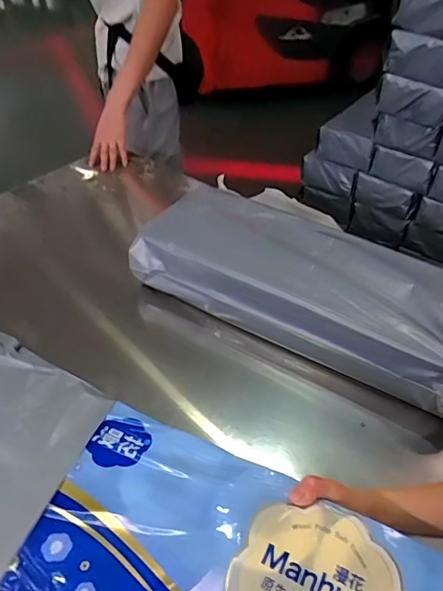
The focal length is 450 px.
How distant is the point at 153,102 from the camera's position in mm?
1450

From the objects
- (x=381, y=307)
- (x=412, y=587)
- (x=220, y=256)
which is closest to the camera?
(x=412, y=587)

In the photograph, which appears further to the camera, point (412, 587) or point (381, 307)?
point (381, 307)

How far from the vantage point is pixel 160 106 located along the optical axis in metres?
1.466

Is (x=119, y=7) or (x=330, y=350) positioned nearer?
(x=330, y=350)

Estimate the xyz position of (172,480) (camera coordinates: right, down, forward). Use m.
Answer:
(-0.047, 0.177, 0.417)

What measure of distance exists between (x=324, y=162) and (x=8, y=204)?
3.916 ft

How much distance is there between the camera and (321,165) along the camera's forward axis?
1862mm

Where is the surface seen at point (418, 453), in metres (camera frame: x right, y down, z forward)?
(0.298, 0.237, 0.633)

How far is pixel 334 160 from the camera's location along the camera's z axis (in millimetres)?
1834

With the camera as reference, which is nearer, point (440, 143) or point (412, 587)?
point (412, 587)

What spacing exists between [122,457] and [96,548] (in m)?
0.088

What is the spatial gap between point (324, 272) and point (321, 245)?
0.063 metres

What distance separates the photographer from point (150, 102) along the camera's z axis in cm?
144.2

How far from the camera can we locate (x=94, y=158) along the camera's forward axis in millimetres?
1245

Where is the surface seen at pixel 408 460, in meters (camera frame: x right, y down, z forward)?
(0.282, 0.247, 0.632)

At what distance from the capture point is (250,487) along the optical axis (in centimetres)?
40.8

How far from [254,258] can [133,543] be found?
49.5 centimetres

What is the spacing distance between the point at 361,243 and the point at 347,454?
35.2cm

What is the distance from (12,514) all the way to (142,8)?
1.228m

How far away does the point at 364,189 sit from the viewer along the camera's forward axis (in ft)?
5.837

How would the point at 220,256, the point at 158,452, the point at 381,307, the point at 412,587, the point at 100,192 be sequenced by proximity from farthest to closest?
the point at 100,192, the point at 220,256, the point at 381,307, the point at 158,452, the point at 412,587

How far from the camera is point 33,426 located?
1.538 feet
